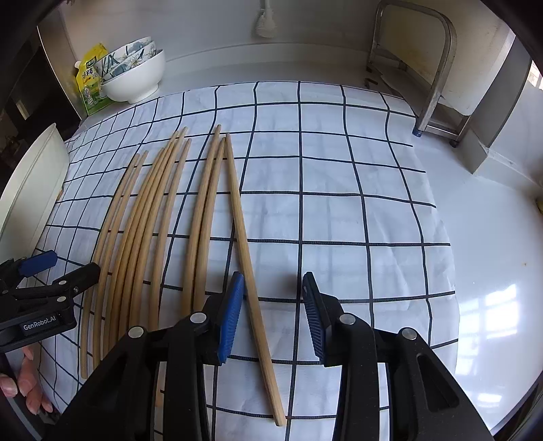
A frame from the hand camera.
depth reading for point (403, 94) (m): 0.201
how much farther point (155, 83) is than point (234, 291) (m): 0.167
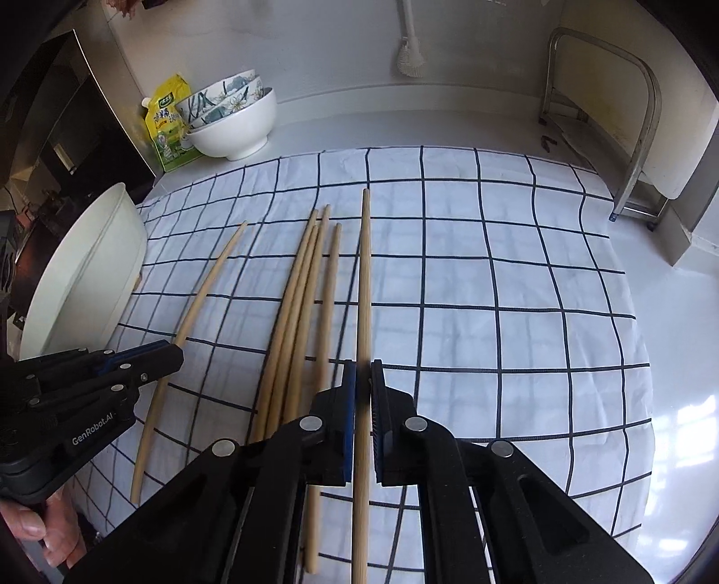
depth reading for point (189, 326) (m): 0.188
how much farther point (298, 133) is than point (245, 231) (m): 0.100
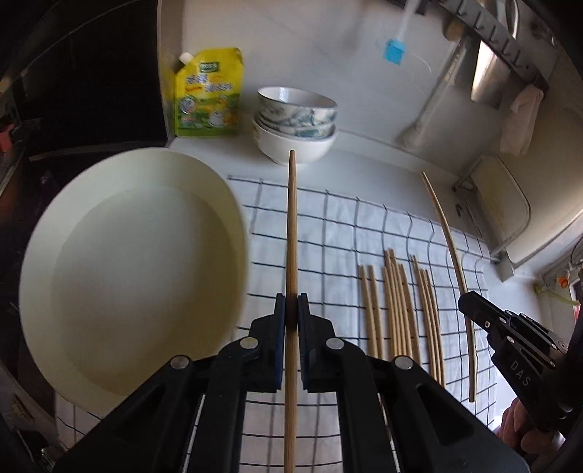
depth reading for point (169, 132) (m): 0.335
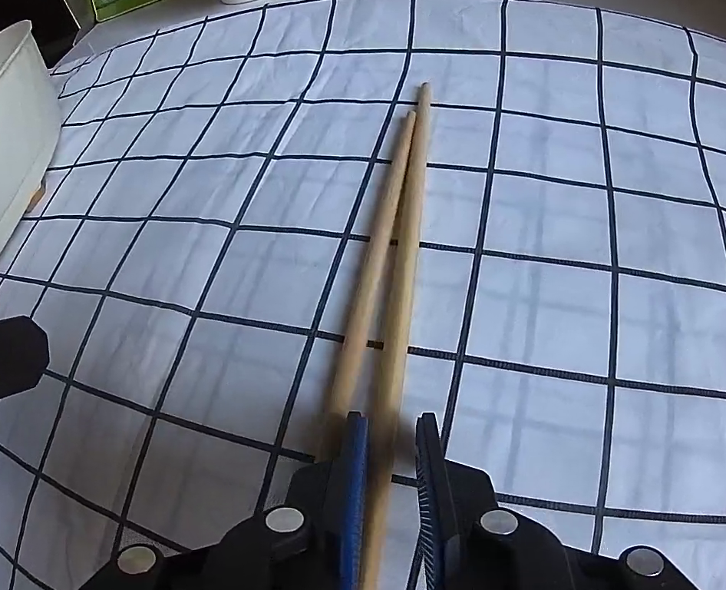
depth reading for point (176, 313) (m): 0.166
